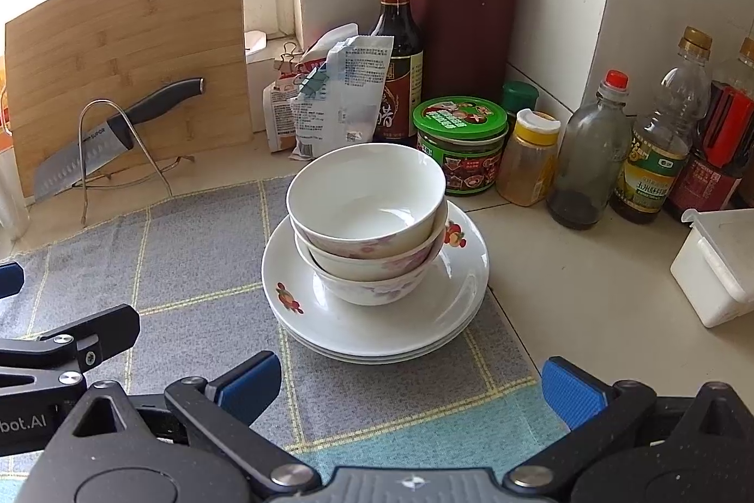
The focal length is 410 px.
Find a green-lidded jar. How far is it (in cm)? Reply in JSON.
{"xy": [461, 131], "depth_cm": 39.5}
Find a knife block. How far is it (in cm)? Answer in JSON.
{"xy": [461, 6], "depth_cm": 39.9}
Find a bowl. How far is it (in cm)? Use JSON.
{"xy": [367, 201], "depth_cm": 31.4}
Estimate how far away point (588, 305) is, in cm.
35.7
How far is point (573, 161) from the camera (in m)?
0.382
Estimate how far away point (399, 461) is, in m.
0.257
